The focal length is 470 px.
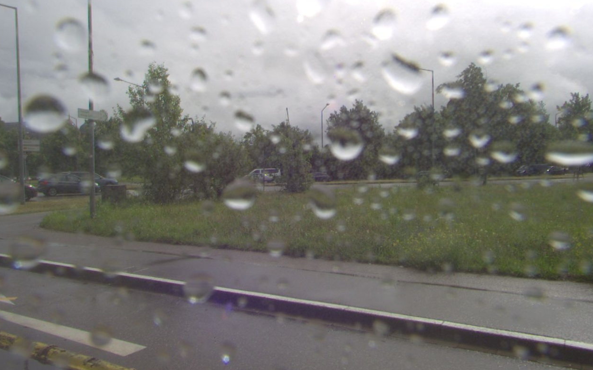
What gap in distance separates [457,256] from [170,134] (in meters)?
16.2

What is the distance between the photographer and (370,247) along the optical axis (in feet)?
25.1

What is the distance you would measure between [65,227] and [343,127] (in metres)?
56.5

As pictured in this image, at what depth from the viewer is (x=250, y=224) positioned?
10384mm

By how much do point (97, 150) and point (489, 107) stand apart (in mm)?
53183

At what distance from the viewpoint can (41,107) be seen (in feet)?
154

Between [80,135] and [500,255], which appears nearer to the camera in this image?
[500,255]

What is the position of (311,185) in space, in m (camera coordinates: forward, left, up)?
(27.59, -0.89, -0.01)

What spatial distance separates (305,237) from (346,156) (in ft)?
212

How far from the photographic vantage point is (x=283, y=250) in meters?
8.05

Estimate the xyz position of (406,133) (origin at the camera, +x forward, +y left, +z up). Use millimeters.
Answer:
(68843, -16013, 7327)

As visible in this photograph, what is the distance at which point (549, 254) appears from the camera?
6.96m

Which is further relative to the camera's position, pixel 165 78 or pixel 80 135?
pixel 80 135

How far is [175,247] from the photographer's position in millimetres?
9019

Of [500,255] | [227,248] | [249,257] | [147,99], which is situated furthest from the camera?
[147,99]

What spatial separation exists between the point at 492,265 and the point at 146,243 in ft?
21.1

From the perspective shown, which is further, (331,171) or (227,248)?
(331,171)

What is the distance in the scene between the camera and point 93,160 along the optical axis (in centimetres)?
6674

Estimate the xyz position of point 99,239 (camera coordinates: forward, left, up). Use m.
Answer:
(10.01, 4.29, -1.15)

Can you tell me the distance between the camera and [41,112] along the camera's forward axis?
154 ft

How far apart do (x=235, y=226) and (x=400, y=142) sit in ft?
238

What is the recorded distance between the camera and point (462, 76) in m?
42.0

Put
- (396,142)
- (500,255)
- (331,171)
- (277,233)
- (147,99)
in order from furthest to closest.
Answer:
(396,142), (331,171), (147,99), (277,233), (500,255)
